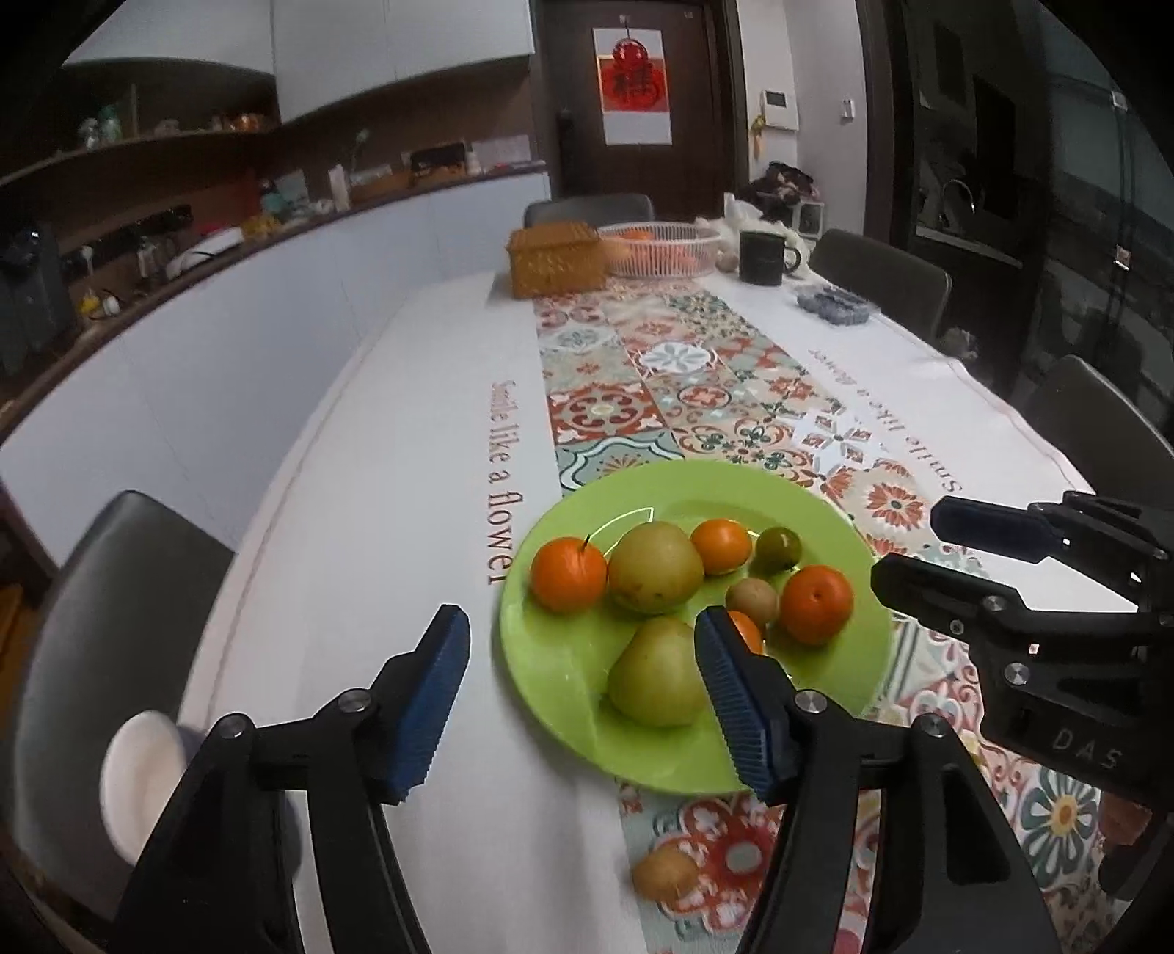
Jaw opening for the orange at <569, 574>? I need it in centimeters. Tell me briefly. Best guess: 4.0 cm.
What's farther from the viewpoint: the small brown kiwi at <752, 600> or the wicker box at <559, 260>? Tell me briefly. I think the wicker box.
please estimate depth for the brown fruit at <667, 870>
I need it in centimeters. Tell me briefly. Approximately 12.8 cm.
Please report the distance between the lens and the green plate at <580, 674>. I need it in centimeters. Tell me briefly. Depth: 21.2 cm.
